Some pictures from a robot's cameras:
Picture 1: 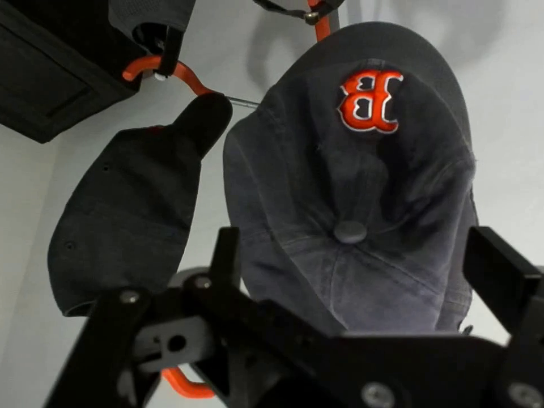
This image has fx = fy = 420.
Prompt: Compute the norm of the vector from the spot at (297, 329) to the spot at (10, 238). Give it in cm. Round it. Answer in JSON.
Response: {"result_cm": 157}

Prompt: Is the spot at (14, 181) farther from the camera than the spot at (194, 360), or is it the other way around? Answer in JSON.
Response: {"result": "spot at (14, 181)"}

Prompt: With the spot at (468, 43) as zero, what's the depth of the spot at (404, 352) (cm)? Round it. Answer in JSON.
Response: {"result_cm": -64}

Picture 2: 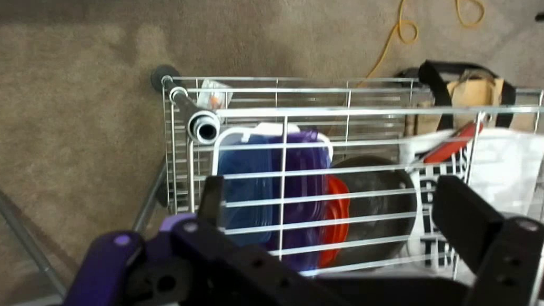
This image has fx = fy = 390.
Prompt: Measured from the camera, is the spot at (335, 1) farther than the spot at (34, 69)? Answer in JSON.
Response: {"result": true}

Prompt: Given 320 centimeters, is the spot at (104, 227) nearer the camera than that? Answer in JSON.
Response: {"result": true}

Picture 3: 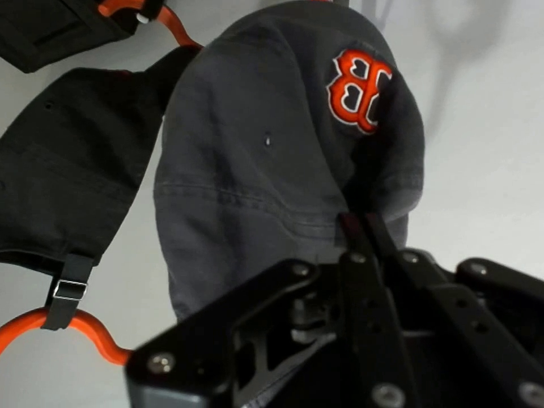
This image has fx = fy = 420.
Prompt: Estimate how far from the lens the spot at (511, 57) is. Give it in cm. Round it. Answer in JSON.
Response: {"result_cm": 65}

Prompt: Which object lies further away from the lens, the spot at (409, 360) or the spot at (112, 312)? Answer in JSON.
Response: {"result": "spot at (112, 312)"}

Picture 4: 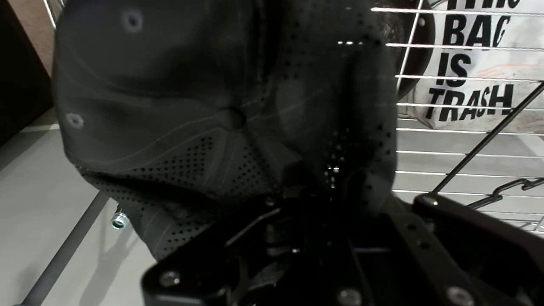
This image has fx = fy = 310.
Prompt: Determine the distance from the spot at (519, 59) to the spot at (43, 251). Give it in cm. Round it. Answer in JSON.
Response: {"result_cm": 117}

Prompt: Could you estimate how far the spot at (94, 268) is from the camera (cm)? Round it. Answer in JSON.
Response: {"result_cm": 76}

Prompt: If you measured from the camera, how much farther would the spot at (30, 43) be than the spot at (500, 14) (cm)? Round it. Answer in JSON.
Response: {"result_cm": 78}

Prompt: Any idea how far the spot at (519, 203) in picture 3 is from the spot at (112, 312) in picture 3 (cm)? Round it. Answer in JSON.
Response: {"result_cm": 81}

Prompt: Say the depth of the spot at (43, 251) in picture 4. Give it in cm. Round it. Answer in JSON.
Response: {"result_cm": 83}

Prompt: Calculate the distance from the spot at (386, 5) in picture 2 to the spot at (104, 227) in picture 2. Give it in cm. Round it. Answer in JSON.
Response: {"result_cm": 132}

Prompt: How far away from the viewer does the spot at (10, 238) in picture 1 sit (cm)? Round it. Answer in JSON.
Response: {"result_cm": 139}

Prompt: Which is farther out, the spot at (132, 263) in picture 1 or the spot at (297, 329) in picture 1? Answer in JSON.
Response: {"result": "spot at (132, 263) in picture 1"}

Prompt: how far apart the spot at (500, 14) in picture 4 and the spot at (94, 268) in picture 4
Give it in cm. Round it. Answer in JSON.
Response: {"result_cm": 98}

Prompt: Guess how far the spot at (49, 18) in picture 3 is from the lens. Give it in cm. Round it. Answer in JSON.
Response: {"result_cm": 114}

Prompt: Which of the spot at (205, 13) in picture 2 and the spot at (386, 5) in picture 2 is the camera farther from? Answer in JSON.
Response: {"result": "spot at (386, 5) in picture 2"}

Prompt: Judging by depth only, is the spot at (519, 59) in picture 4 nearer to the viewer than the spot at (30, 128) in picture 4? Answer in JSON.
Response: {"result": true}

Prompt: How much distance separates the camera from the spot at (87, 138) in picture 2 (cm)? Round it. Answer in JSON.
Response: {"result_cm": 124}

